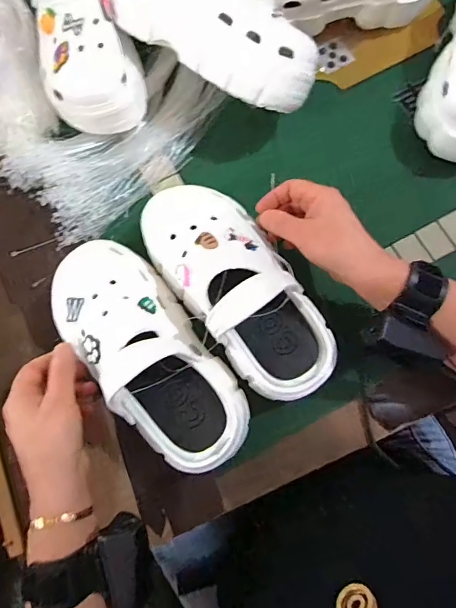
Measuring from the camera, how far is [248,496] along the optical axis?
1.495ft

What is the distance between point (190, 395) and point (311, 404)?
14.0 cm

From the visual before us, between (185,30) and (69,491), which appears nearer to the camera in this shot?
(69,491)

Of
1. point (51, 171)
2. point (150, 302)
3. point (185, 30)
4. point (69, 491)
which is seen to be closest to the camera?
point (69, 491)

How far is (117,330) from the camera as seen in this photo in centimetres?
38.1

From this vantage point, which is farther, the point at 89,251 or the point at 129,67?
the point at 129,67

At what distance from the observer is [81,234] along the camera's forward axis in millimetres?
496

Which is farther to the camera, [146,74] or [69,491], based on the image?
[146,74]

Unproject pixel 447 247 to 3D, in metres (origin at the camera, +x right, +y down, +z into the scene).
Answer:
(0.251, -0.065, 0.499)

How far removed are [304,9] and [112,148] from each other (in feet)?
0.929

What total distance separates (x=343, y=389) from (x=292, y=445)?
0.264ft

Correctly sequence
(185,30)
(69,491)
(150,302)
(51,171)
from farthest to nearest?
(51,171) → (185,30) → (150,302) → (69,491)

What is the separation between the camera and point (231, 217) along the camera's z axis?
43.5 centimetres

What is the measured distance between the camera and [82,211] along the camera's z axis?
49.4cm

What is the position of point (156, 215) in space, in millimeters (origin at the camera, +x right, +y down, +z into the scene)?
(-74, -91, 446)

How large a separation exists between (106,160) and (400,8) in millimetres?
397

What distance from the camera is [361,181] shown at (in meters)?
0.516

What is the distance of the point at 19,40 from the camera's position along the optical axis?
1.795 ft

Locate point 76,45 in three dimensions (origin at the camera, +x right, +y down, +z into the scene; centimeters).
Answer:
(-16.6, -28.2, 46.0)

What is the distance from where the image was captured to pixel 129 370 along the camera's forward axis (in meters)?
0.358

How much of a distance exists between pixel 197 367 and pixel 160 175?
0.253 meters

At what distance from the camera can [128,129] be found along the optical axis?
52.8cm

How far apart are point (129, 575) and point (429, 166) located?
50.8 cm
